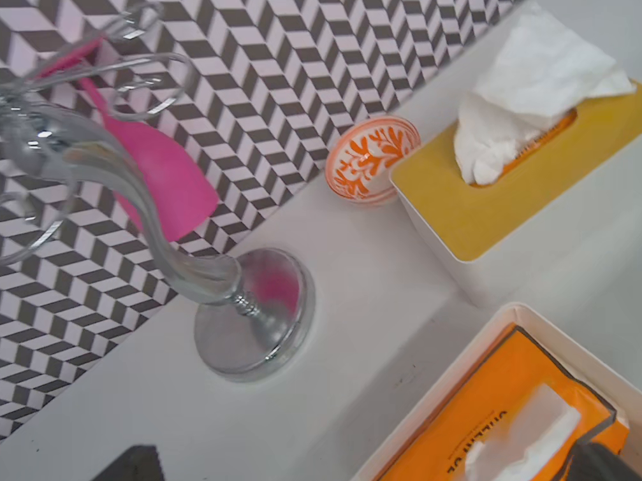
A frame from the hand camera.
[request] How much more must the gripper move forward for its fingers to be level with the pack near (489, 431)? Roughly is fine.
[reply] 13 cm
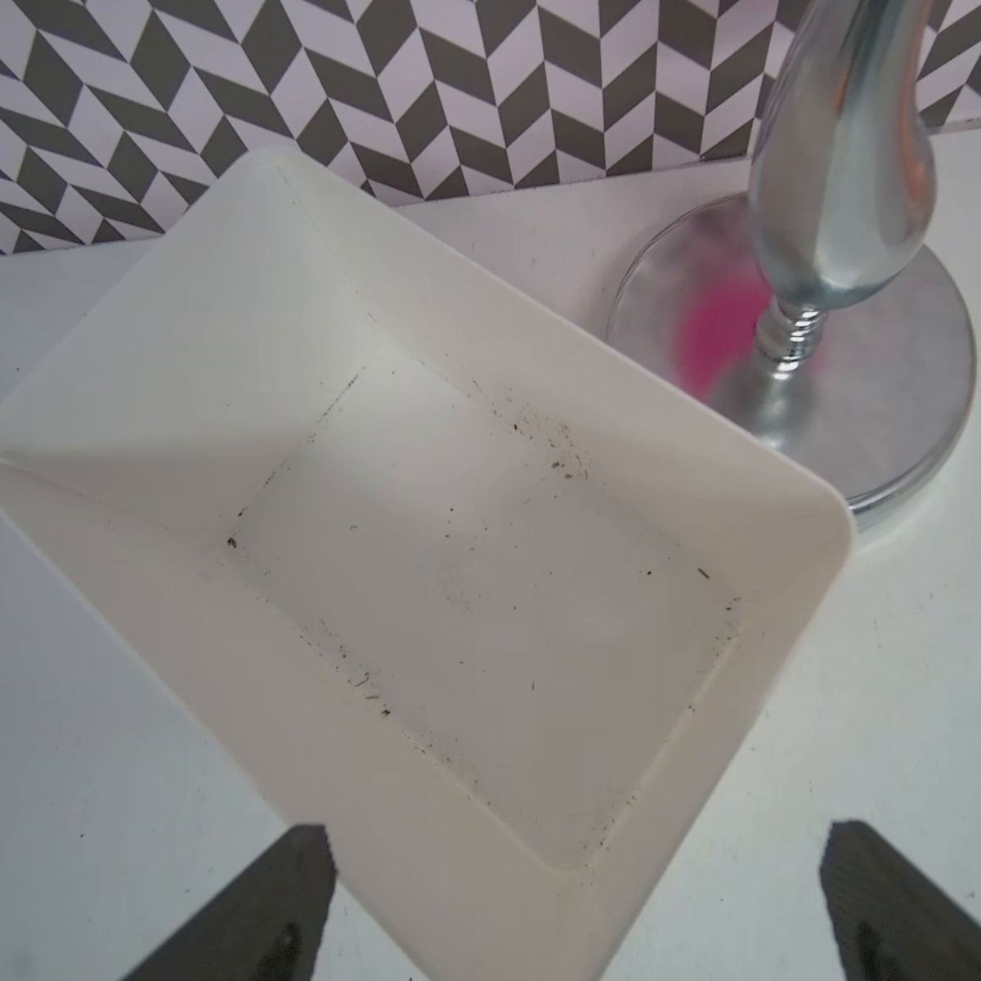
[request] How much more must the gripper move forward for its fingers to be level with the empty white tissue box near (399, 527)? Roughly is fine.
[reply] 16 cm
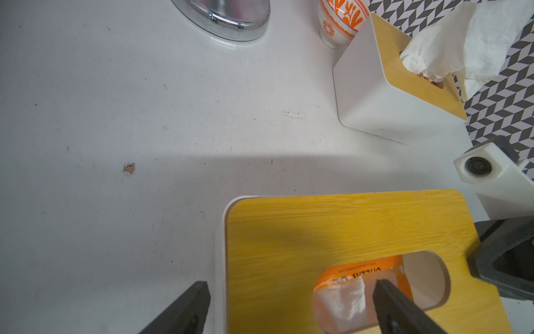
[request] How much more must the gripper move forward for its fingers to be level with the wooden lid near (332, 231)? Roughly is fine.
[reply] 4 cm
